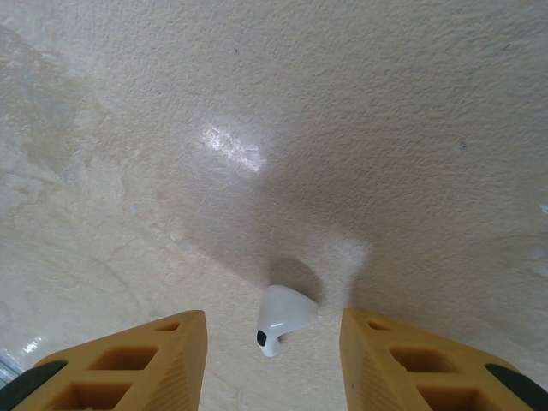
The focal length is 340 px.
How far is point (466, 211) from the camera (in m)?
0.073
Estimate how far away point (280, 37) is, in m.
0.072
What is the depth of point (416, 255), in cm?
8.2
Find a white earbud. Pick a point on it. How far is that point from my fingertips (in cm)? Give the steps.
Where the fingertips would meet: pixel (274, 325), depth ~ 9.4 cm
White earbud: pixel (286, 312), depth ~ 9.1 cm
Ahead = object depth - fingertip depth = 9.1 - 9.4 = -0.3 cm
Right of the fingertips ~ 0.3 cm
Down from the fingertips ~ -0.5 cm
Straight-line distance = sqrt(ahead**2 + right**2 + down**2) = sqrt((-0.3)**2 + 0.3**2 + (-0.5)**2) = 0.7 cm
